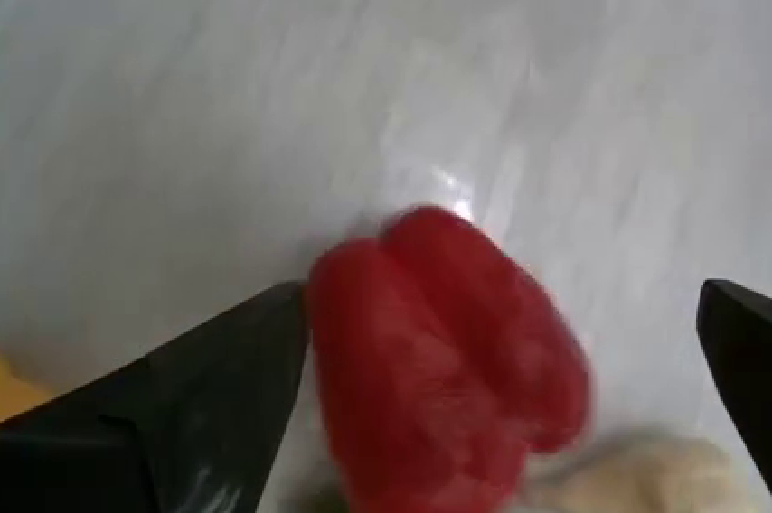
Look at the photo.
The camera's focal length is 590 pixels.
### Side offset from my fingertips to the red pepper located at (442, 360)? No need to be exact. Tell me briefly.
For the red pepper located at (442, 360): 12 mm left.

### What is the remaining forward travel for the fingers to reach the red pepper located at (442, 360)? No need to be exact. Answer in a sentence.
I'd say 16 mm.

